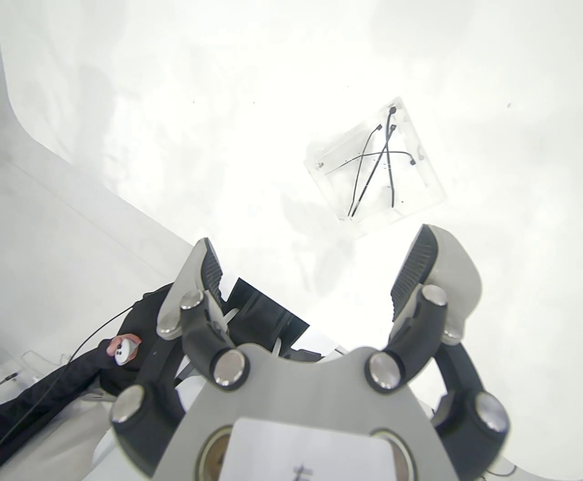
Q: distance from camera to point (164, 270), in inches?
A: About 53 inches.
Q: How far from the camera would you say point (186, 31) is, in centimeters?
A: About 21 centimeters.
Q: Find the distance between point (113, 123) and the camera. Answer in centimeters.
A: About 27 centimeters.
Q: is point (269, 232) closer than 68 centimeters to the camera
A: Yes.
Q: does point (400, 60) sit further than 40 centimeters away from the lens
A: No.
